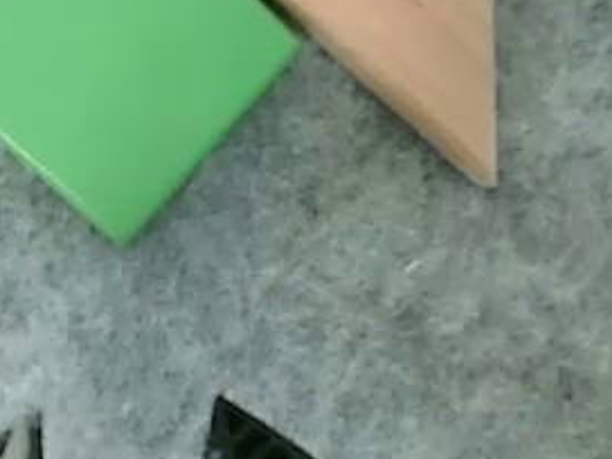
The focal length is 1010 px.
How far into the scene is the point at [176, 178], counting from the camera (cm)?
13.0 cm
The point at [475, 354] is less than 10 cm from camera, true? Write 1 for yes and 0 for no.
0
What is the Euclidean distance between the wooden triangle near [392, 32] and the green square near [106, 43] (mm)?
37 mm
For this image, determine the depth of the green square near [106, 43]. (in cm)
12.7 cm
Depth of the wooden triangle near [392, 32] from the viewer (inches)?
5.4 in
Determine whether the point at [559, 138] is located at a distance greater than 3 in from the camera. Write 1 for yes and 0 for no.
1
